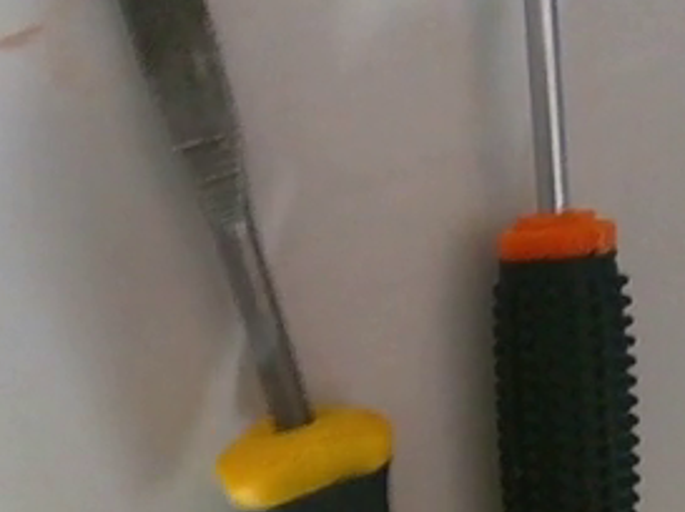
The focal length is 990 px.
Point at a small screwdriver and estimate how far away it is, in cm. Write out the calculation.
Position in the image: (563, 330)
Opposite edges: (497, 281), (622, 276)
Size in the image = sqrt((622 - 497)**2 + (281 - 276)**2) = 125 px
Physical size ~ 1.2 cm
Depth = focal length * physical size / size in the image = 990 * 1.2 / 125 = 9.5 cm
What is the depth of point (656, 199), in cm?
10.4
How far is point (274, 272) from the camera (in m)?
0.098
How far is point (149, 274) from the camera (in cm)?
9.6
